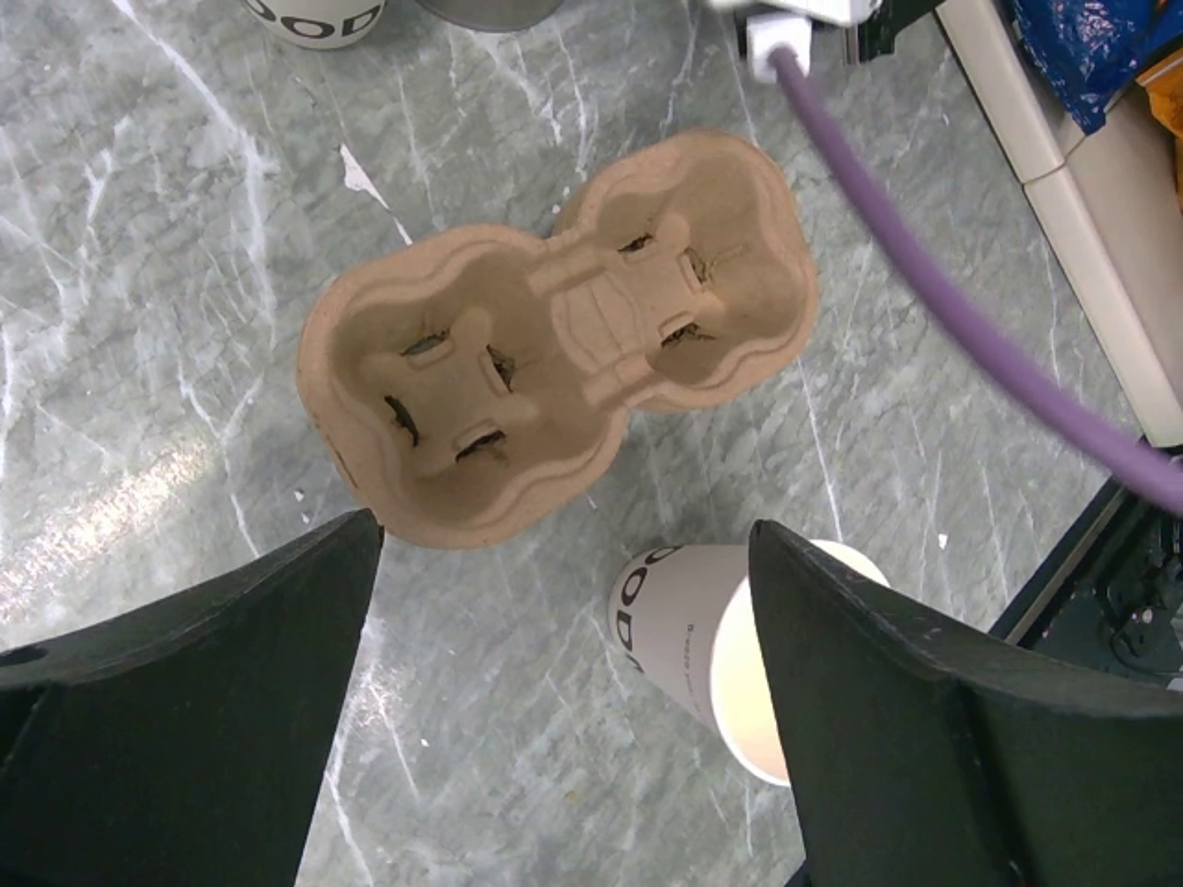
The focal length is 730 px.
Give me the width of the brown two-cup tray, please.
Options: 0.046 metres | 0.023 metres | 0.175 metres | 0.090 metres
0.090 metres
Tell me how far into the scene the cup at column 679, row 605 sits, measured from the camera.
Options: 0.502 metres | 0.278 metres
0.278 metres
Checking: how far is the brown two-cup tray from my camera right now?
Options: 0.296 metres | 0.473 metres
0.296 metres
